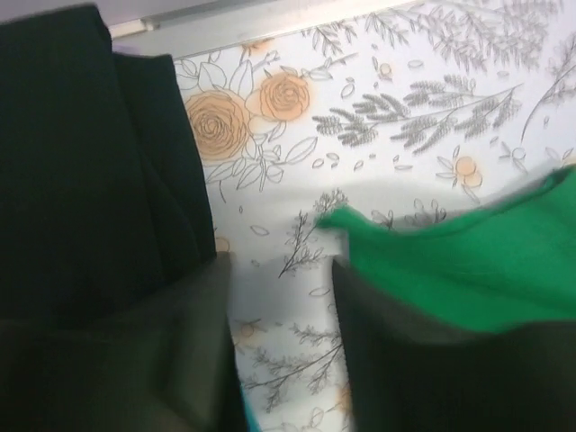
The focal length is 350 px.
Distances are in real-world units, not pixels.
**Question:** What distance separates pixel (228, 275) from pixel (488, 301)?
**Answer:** about 13.3 cm

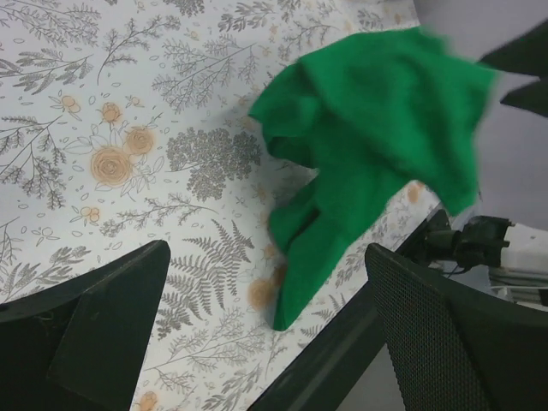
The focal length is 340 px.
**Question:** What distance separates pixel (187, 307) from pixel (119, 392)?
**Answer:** about 28.7 cm

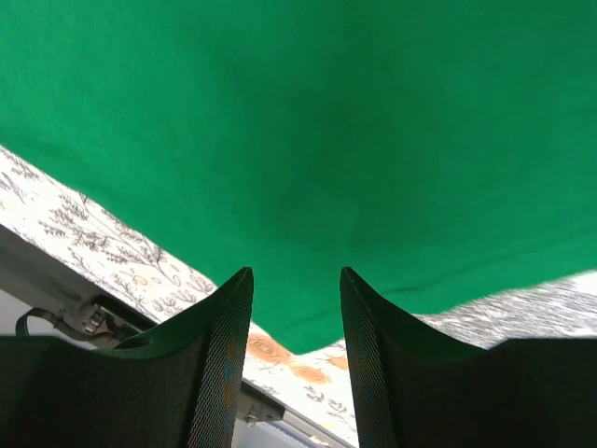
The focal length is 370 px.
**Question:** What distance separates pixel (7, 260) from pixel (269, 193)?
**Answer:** about 24.7 cm

